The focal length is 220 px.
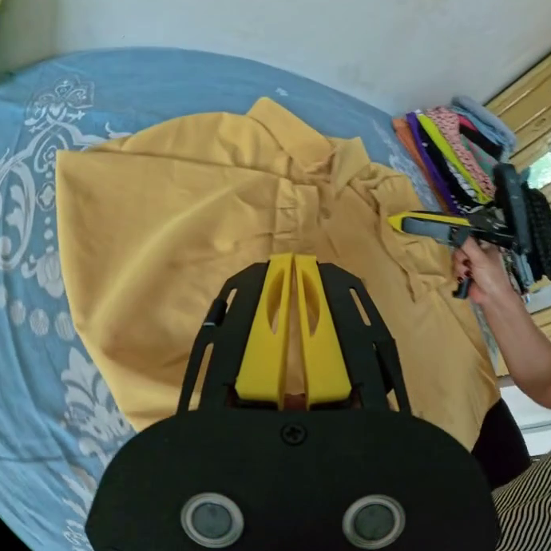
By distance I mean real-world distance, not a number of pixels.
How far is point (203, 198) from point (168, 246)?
5.6cm

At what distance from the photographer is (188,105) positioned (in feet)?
0.750

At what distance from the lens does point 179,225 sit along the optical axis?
0.171m

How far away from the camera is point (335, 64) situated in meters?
0.425

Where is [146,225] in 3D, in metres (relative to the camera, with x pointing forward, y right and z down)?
(0.160, -0.103, -0.038)

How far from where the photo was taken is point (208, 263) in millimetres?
176

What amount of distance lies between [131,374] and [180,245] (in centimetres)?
10.1

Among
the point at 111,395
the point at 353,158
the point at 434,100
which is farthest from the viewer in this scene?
the point at 434,100

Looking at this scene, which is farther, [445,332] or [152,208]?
[445,332]

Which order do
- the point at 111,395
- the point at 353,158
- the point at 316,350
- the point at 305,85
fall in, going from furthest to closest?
the point at 305,85
the point at 353,158
the point at 111,395
the point at 316,350

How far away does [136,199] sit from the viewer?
161mm

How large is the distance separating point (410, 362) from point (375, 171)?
1.040ft

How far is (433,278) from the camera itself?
0.331 metres

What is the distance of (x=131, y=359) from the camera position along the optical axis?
127mm

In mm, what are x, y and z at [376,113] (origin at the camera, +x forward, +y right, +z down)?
(595, 338, -553)

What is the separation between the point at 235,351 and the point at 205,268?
112mm

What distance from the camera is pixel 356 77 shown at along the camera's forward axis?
48.8 cm

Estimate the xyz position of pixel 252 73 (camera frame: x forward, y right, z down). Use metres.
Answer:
(0.323, -0.052, -0.383)

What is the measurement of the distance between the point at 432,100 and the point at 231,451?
4.155 feet

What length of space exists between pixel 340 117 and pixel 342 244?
368 mm

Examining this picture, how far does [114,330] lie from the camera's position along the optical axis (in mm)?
128

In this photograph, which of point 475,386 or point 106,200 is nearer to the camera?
point 106,200
